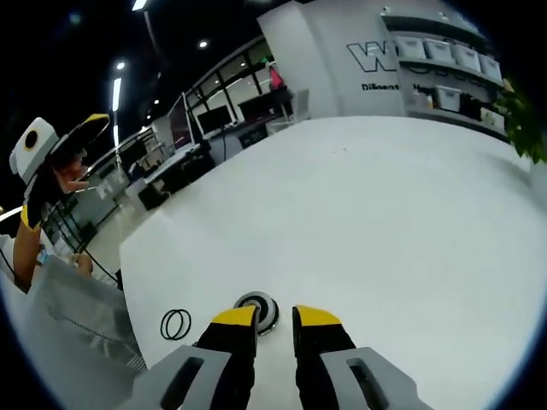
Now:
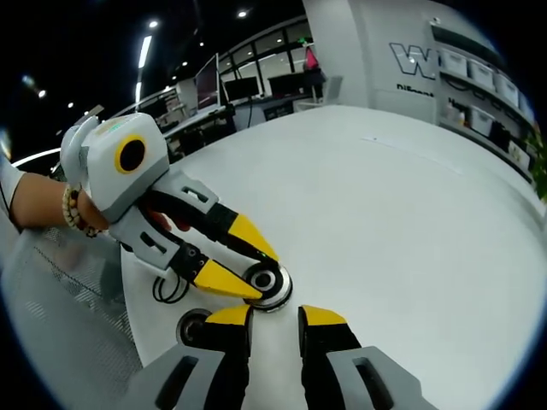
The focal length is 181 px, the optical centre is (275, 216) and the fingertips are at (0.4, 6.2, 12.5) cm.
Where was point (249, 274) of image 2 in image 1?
[240, 303]
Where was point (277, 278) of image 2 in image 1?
[264, 302]
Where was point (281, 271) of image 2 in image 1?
[265, 298]
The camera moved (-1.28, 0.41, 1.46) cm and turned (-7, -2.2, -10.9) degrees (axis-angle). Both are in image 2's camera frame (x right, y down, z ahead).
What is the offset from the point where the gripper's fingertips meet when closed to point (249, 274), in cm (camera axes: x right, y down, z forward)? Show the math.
Match in image 1: (240, 303)
Lens distortion: small
Corrected for the turn = (240, 303) rotated by (7, 2.2, 10.9) degrees = (236, 270)
Parallax in x = 236 - 249 = -13 px
Pixels from centre = 236 - 275 = -39 px
Depth = (focal length * move right - pixels from centre * move ahead) / parallax = (181 * (-1.28) - (-39) * 1.46) / (-13) = (-231.68 - (-56.94)) / (-13) = -174.74 / (-13) = 13.4 cm
Right of the camera ~ -2.1 cm
Down from the camera ~ 4.5 cm
From the fingertips = (right, down, depth) - fingertips = (-2.1, 4.5, 13.4) - (0.4, 6.2, 12.5) = (-2.5, -1.7, 0.9) cm
Between the fingers? maybe
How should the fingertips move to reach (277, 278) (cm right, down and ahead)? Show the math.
Match in image 1: (264, 302)
Lens distortion: too large to triangulate
Estimated depth ~ 13.5 cm
Right of the camera = (x - centre x) * depth / focal length = (277 - 275) * 13.5 / 181 = 0.1 cm
Down from the camera = (y - centre y) * depth / focal length = (278 - 216) * 13.5 / 181 = 4.6 cm
From the fingertips = (right, down, depth) - fingertips = (0.1, 4.6, 13.5) - (0.4, 6.2, 12.5) = (-0.3, -1.6, 1.0) cm
Between the fingers? maybe
